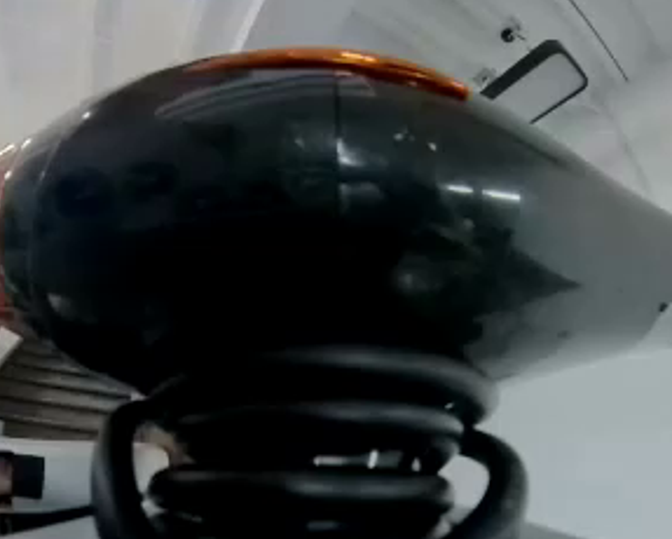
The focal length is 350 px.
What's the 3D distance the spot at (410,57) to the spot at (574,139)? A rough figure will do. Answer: 0.8 m
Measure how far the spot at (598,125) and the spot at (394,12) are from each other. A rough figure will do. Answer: 0.9 m
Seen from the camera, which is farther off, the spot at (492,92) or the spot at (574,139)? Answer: The spot at (574,139)
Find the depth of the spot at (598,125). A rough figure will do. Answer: 1.2 m
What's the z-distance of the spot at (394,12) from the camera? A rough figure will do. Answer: 1.1 m
